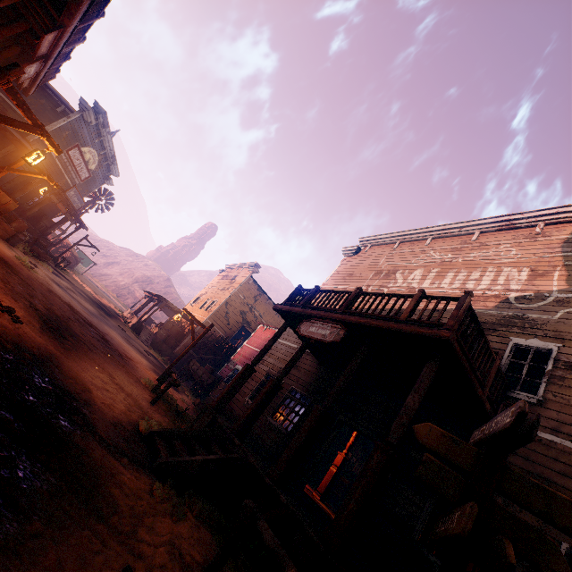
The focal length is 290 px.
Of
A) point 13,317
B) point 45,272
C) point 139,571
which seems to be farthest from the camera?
point 45,272

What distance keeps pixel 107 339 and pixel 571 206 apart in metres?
17.8

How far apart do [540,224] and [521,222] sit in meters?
0.58

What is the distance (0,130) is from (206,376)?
53.8ft

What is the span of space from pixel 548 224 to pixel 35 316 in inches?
617

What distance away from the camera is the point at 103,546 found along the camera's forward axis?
2.60 m

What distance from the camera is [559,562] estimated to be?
2.31m

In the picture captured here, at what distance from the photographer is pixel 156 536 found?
3.34 metres

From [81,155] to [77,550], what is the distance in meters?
24.7

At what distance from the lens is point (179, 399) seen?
12516 mm

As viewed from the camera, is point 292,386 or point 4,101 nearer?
point 292,386

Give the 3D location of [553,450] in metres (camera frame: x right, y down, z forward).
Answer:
(5.21, 3.21, 5.57)

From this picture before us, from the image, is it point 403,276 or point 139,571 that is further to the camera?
point 403,276

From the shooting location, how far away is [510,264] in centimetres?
952

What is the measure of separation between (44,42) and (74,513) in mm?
8495

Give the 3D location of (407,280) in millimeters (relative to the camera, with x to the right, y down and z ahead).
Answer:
(5154, -247, 12172)

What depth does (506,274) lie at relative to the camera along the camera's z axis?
367 inches

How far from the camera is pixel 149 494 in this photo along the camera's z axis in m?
4.01

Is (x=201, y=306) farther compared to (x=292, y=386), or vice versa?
(x=201, y=306)

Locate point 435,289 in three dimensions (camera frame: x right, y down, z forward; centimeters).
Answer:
(563, 12, 1075)

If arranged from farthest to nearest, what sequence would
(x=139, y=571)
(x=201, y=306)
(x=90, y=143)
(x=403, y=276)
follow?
(x=201, y=306), (x=90, y=143), (x=403, y=276), (x=139, y=571)

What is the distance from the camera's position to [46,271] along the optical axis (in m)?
15.3

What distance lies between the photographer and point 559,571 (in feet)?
7.48
